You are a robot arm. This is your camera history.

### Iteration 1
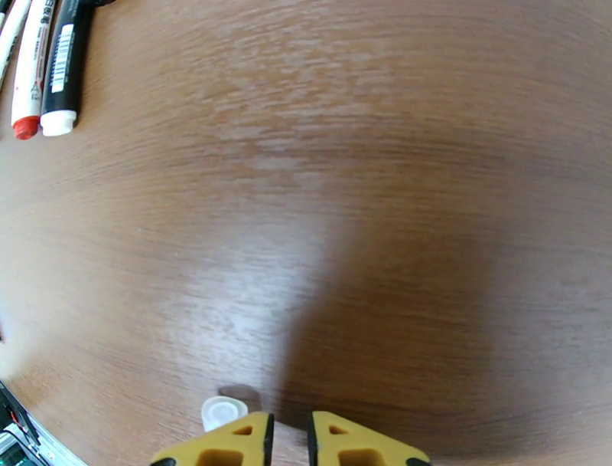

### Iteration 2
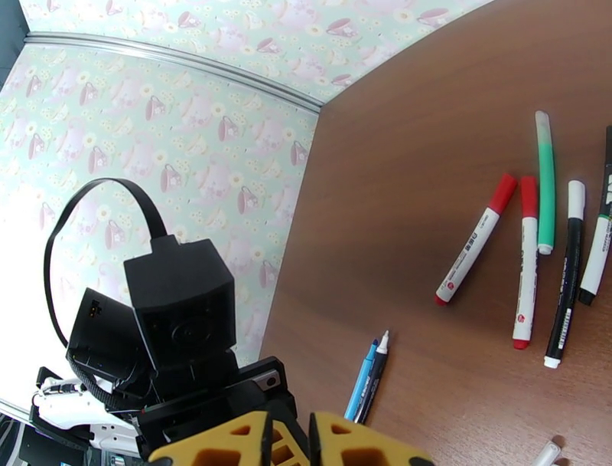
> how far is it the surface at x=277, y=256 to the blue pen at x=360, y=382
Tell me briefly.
The distance is about 48.5 centimetres.
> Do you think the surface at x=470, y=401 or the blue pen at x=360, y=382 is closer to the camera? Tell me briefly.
The surface at x=470, y=401, it seems.
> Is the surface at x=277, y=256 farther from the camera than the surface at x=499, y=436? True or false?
True.
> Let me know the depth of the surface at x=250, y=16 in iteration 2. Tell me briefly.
50.3 centimetres or so.
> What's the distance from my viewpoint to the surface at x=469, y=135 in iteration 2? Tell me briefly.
30.7 centimetres.
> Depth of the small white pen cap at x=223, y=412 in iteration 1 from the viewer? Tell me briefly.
9.8 centimetres.
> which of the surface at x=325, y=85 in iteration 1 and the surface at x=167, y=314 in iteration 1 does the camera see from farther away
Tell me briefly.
Farther: the surface at x=167, y=314 in iteration 1
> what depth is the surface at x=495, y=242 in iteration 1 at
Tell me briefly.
Roughly 6.3 centimetres from the viewpoint.
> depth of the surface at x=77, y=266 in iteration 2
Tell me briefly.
Looks like 62.1 centimetres.
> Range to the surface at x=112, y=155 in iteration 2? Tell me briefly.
Somewhere near 63.7 centimetres.
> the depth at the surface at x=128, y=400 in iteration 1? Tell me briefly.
Maybe 12.5 centimetres.
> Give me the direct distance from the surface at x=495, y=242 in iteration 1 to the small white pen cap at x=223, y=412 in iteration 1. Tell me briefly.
Estimated: 9.6 centimetres.
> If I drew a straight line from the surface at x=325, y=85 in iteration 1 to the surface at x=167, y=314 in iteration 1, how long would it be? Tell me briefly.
The distance is about 8.3 centimetres.
